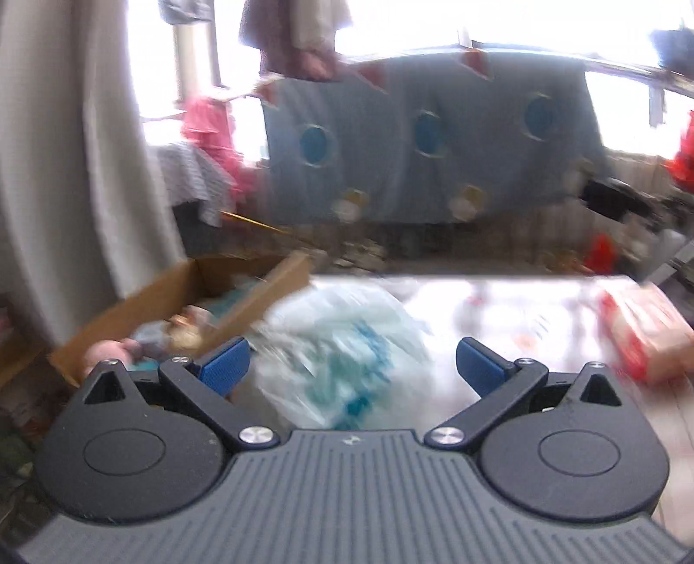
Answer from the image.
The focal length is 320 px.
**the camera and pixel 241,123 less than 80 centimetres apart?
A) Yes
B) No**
B

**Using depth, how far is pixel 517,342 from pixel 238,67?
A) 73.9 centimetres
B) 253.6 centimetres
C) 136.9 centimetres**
B

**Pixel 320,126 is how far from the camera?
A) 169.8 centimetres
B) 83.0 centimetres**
A

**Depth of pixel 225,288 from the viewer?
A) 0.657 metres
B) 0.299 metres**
A

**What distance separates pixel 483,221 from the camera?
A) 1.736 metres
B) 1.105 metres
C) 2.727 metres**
A

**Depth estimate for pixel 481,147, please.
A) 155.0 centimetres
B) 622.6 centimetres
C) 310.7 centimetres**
A

